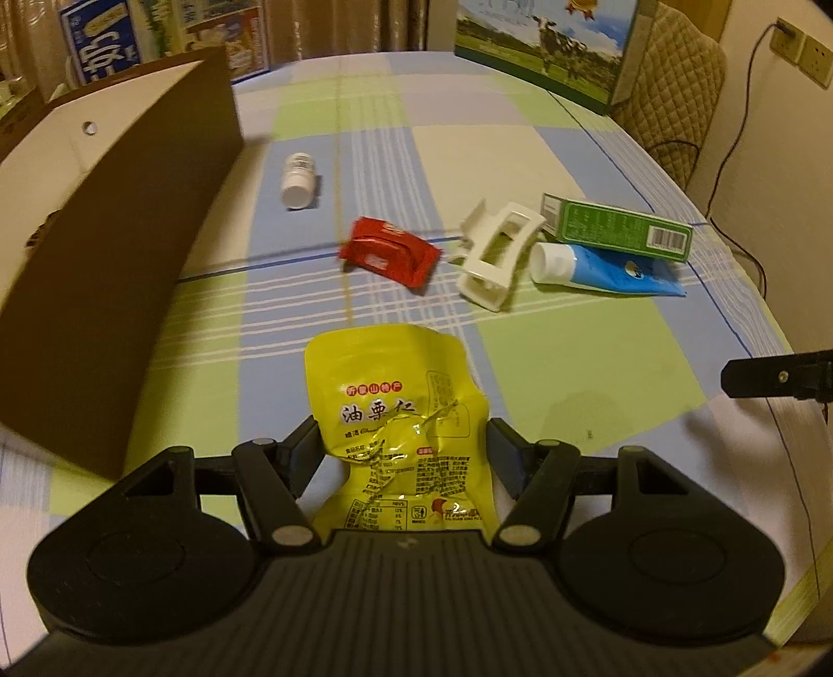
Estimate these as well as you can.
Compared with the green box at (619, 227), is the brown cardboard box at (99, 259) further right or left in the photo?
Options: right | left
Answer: left
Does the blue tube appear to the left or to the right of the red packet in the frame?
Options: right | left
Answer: right
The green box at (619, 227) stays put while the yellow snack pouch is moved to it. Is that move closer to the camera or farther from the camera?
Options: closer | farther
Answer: farther
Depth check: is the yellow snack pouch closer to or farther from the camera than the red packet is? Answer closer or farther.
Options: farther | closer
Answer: closer
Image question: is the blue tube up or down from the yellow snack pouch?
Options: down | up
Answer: up
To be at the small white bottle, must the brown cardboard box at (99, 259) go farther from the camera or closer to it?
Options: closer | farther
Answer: farther
